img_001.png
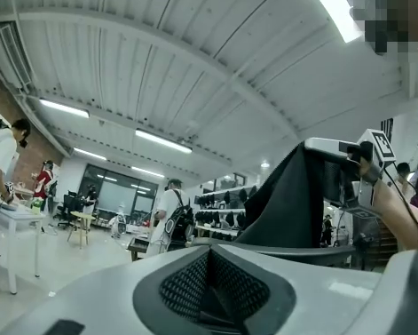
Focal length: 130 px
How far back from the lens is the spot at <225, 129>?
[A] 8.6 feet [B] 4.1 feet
[A] 8.6 feet
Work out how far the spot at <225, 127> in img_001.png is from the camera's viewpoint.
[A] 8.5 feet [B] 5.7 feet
[A] 8.5 feet
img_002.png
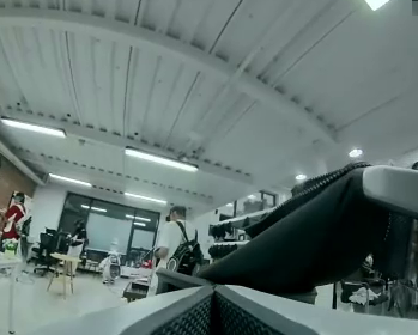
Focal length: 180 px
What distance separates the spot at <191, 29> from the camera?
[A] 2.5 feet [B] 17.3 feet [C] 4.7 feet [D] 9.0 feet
[C] 4.7 feet
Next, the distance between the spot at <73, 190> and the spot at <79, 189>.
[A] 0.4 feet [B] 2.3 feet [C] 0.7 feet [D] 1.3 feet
[C] 0.7 feet
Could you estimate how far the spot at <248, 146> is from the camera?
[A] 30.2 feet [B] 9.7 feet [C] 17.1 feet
[B] 9.7 feet
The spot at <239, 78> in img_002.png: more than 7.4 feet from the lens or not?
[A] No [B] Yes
[A] No
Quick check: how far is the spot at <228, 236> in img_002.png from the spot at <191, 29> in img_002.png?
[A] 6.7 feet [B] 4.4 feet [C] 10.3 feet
[C] 10.3 feet
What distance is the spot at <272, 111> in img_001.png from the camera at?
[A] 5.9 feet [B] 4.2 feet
[A] 5.9 feet
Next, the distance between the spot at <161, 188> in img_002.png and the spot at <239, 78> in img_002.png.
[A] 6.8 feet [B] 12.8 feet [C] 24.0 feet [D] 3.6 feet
[B] 12.8 feet
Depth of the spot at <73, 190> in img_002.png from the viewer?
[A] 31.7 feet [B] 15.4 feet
[B] 15.4 feet
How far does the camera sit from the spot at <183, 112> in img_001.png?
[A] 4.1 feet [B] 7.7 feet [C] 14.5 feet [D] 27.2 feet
[B] 7.7 feet
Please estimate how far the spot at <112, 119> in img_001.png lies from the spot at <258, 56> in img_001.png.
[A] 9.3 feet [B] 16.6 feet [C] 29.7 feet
[A] 9.3 feet
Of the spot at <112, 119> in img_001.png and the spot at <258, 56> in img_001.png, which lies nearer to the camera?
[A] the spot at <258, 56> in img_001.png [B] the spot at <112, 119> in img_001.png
[A] the spot at <258, 56> in img_001.png
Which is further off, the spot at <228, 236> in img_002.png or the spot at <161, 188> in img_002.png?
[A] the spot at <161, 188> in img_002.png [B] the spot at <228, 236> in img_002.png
[A] the spot at <161, 188> in img_002.png
